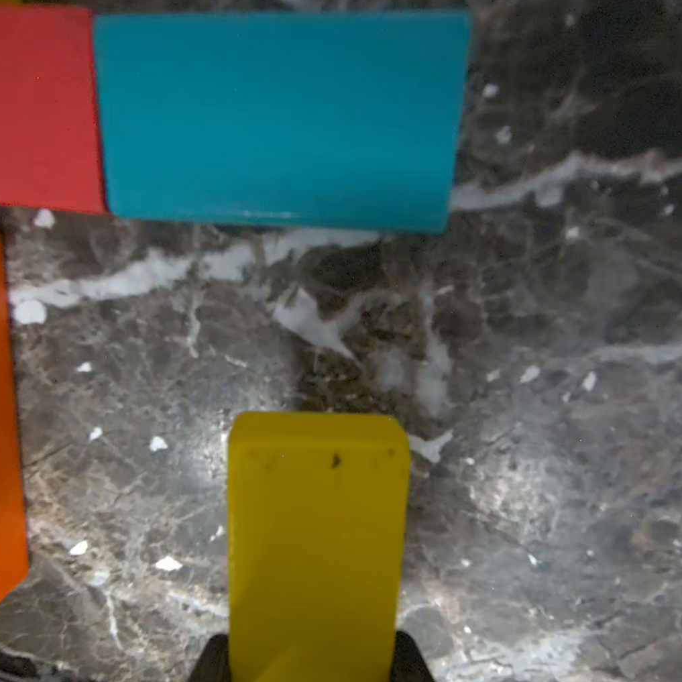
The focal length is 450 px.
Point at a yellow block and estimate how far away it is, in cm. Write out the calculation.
Pixel: (319, 471)
Edge pixels: (229, 595), (398, 595)
Span in the image = 398 - 229 = 169 px
Physical span ≈ 2.9 cm
Depth = focal length · physical span / span in the image = 450 · 2.9 / 169 = 7.7 cm
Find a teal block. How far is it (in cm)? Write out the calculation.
Pixel: (274, 119)
Edge pixels: (100, 121), (459, 121)
Span in the image = 459 - 100 = 359 px
Physical span ≈ 5.9 cm
Depth = focal length · physical span / span in the image = 450 · 5.9 / 359 = 7.4 cm
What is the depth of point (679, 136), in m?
0.079
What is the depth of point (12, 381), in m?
0.112
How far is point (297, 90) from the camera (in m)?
0.072
